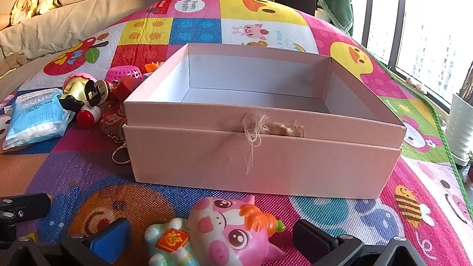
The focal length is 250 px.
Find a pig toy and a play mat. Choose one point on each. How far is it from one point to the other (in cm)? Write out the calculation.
Pig toy: pixel (217, 246), depth ≈ 10.7 cm
Play mat: pixel (82, 167), depth ≈ 20.2 cm
Difference across the image ≈ 12.5 cm
Depth difference = 20.2 − 10.7 = 9.5 cm
Total distance = √(difference across the image² + depth difference²) = √(12.5² + 9.5²) = 15.7 cm
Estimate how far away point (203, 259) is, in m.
0.11
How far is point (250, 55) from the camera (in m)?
0.29
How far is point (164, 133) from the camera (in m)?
0.15
